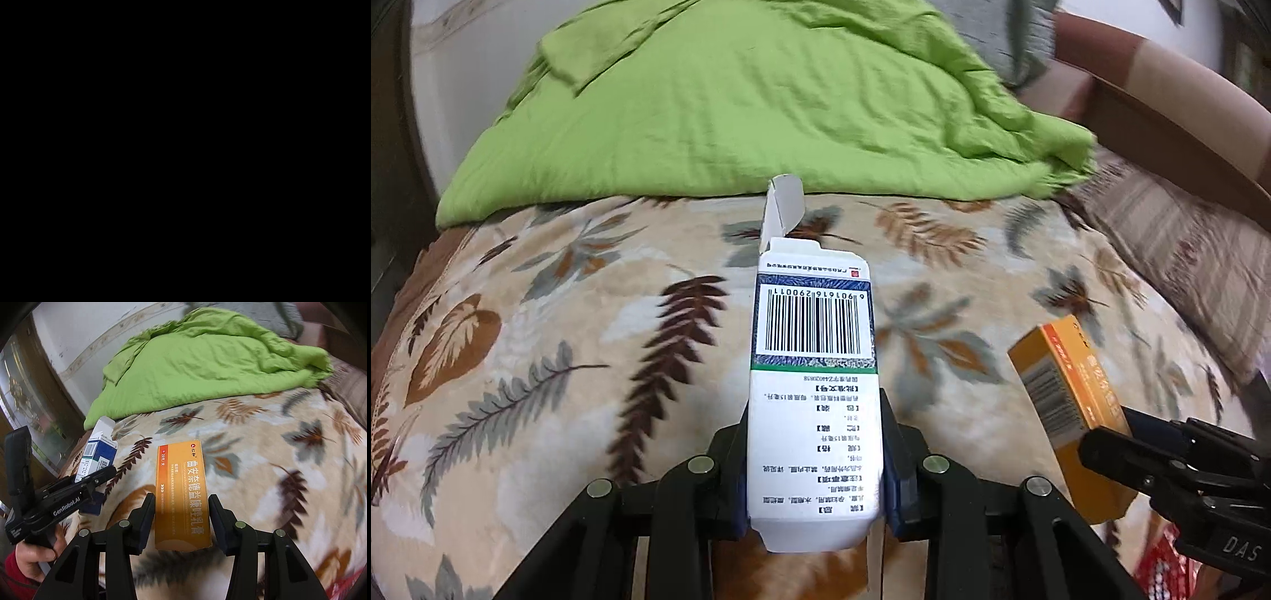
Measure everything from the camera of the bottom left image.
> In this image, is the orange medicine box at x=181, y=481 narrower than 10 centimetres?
Yes.
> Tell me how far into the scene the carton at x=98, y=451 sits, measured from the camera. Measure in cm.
About 16.6 centimetres.
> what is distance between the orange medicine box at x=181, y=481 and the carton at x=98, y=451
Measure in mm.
About 123 millimetres.
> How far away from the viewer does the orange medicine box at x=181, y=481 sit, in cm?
About 12.2 centimetres.
